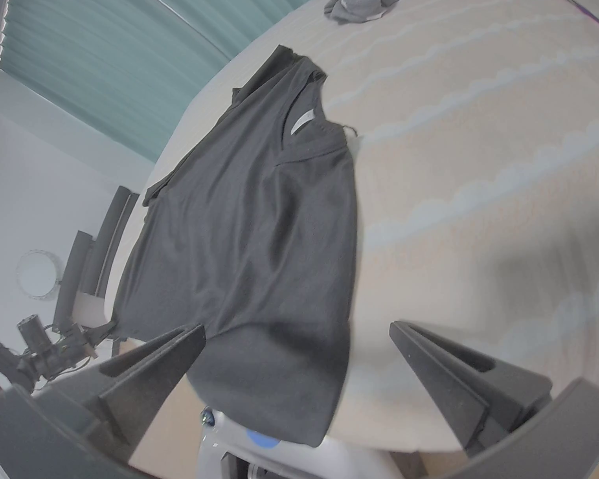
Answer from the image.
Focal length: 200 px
### The spot at (188, 222) or the spot at (412, 112): which one is farther away from the camera?
The spot at (188, 222)

### Can you tell if the spot at (170, 236) is more than 27 in away from the camera?
No

### Of the two, the spot at (204, 320) and the spot at (303, 196), which is closest to the camera?
The spot at (303, 196)

### Is the spot at (259, 306) more than 4.5 in from where the picture was taken?
Yes

### Could you estimate how far the spot at (119, 233) is from the camera?
About 66.7 in

### What is the direct line distance between the spot at (303, 196) and the spot at (412, 112)?
About 4.3 in

